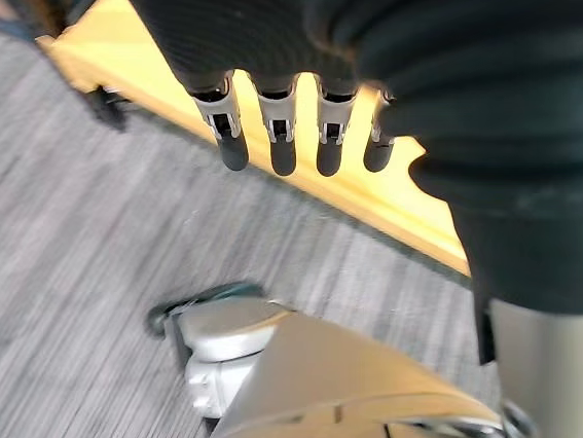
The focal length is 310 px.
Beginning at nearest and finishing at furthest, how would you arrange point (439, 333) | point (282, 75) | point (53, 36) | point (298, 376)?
point (282, 75) < point (298, 376) < point (53, 36) < point (439, 333)

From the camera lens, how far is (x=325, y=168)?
18.8 cm

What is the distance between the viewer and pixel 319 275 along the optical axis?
0.578 meters

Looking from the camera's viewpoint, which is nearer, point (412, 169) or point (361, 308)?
point (412, 169)

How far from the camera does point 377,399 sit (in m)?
0.126

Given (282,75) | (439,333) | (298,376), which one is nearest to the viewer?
(282,75)

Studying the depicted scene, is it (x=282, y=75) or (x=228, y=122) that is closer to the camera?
(x=282, y=75)

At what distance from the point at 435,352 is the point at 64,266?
666mm

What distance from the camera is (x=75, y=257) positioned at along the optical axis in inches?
20.72

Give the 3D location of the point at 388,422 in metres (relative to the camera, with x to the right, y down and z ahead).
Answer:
(0.036, 0.076, 0.113)

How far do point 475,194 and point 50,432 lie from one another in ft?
2.141

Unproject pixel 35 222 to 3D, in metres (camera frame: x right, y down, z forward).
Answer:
(-0.405, 0.006, 0.528)

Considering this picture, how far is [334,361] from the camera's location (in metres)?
0.158

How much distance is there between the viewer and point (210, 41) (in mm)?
81

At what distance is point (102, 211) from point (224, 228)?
0.199 metres

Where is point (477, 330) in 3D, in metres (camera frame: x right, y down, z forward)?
(0.042, 0.025, 0.067)

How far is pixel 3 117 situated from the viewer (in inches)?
21.90

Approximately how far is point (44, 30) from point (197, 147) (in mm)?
254

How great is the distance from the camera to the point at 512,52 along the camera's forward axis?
40 mm

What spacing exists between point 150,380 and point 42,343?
16.7 cm

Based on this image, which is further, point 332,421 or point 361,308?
point 361,308

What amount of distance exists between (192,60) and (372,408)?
138 millimetres

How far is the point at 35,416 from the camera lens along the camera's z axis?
476 millimetres
